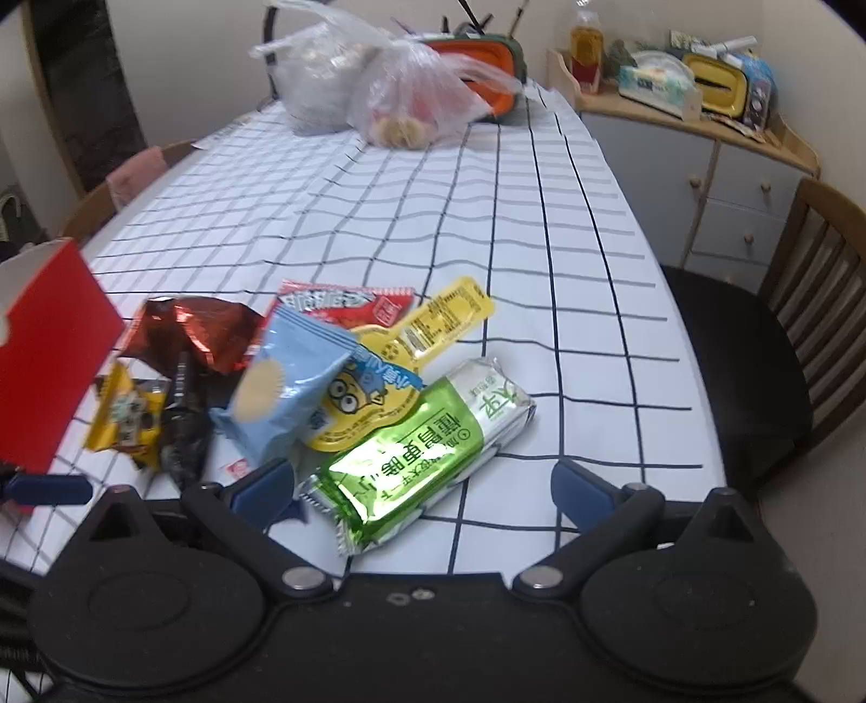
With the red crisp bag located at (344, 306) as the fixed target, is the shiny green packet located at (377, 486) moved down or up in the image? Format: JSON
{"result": "up"}
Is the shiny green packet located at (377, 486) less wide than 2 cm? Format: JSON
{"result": false}
